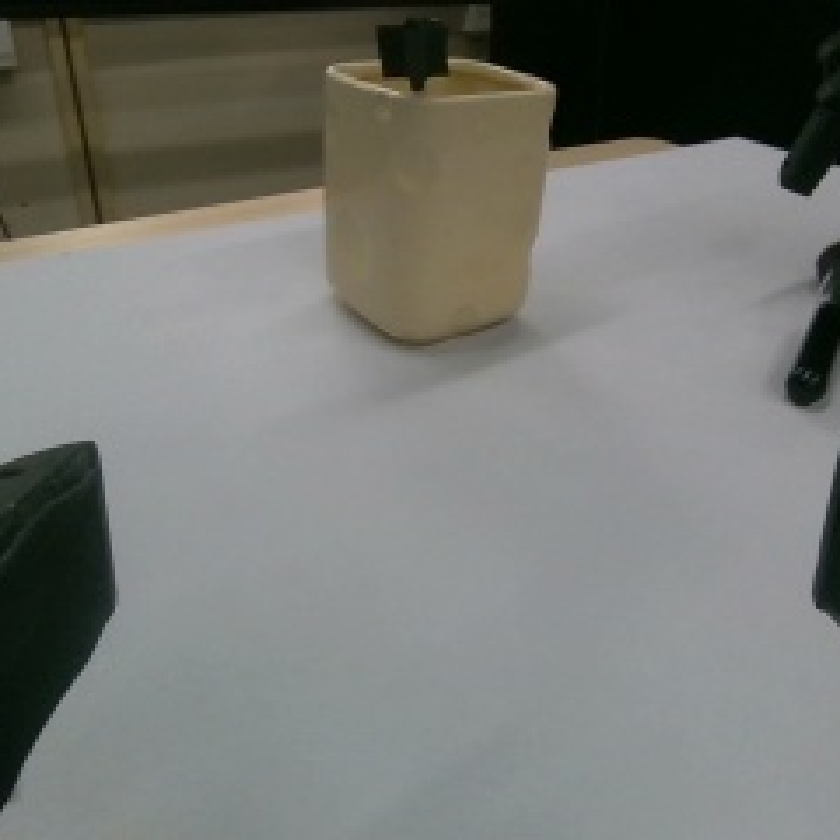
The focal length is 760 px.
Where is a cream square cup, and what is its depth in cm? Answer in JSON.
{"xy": [435, 152], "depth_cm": 29.4}
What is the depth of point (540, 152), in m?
0.322
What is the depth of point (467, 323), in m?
0.350
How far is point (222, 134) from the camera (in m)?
1.542
